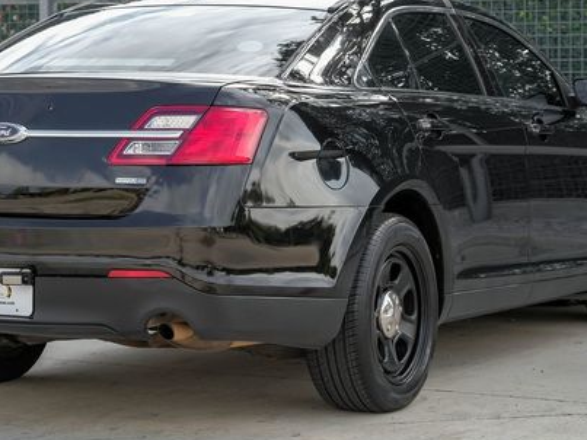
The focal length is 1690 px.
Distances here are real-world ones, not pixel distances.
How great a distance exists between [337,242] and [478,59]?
1.97 m

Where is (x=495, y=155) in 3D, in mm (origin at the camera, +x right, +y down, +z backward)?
(868, -278, -7276)

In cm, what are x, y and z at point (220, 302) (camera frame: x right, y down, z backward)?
(-25, 28, -572)

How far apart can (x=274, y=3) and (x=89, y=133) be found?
4.48 ft

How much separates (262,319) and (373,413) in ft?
2.54

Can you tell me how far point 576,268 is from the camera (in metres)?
8.01

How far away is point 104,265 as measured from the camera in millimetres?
5711

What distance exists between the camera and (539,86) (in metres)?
8.22

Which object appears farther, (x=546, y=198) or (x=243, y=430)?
(x=546, y=198)

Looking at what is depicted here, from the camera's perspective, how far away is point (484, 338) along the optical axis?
8.44 meters

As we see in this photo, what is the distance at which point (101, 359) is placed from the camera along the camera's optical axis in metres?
7.78

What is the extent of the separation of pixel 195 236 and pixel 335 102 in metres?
0.87

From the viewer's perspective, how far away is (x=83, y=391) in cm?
698

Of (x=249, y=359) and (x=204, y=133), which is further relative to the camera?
(x=249, y=359)

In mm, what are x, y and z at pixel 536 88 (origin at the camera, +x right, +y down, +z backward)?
(1172, -636, -8173)

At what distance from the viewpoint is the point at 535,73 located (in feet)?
27.0

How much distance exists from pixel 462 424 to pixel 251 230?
1.12 m

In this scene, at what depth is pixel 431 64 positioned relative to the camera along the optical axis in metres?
7.19

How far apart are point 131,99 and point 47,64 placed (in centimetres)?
88

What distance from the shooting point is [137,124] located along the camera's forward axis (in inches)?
226
